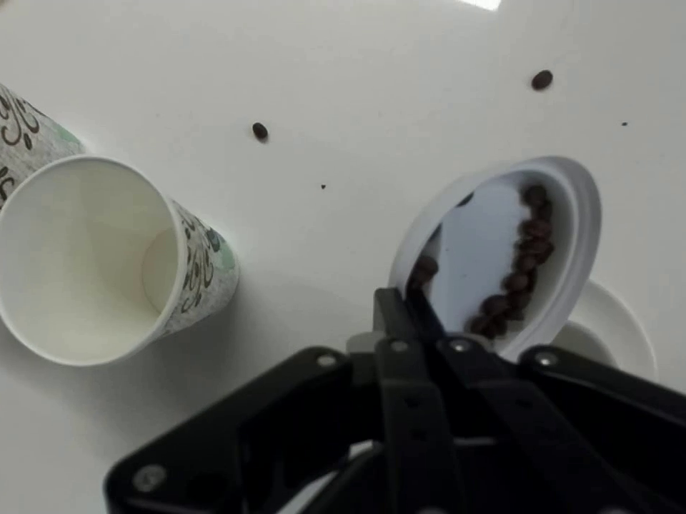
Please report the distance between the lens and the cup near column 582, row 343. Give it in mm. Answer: 277 mm.
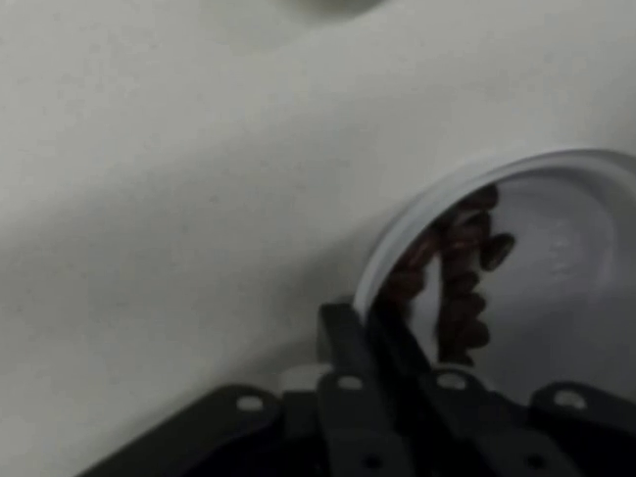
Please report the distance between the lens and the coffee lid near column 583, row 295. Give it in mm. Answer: 204 mm.
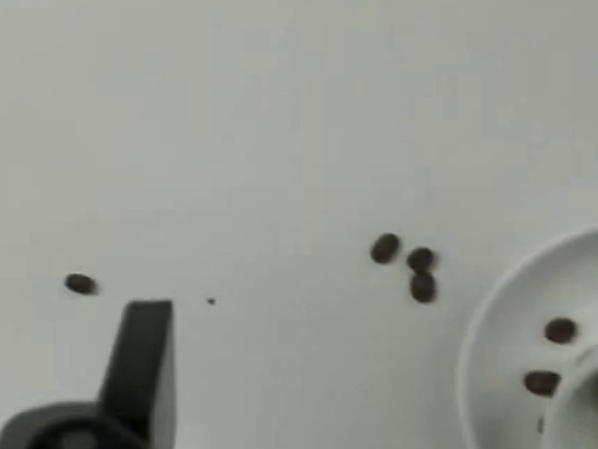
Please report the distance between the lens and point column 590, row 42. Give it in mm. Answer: 330 mm.
